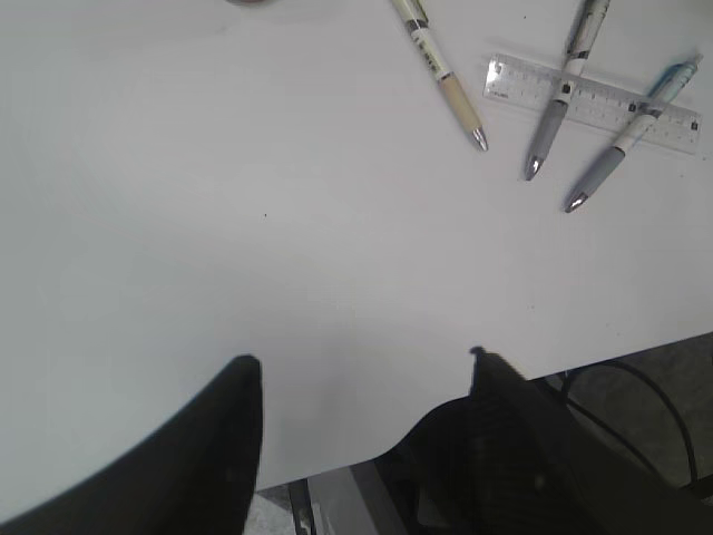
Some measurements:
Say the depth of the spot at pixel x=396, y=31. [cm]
Estimated at 35 cm.

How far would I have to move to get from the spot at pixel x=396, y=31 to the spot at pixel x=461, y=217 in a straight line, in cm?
Close to 13 cm.

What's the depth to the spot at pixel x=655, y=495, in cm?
The depth is 7 cm.

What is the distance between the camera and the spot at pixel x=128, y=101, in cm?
It's about 33 cm away.

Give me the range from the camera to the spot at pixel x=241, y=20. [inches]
13 in.

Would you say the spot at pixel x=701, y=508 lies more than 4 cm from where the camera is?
Yep

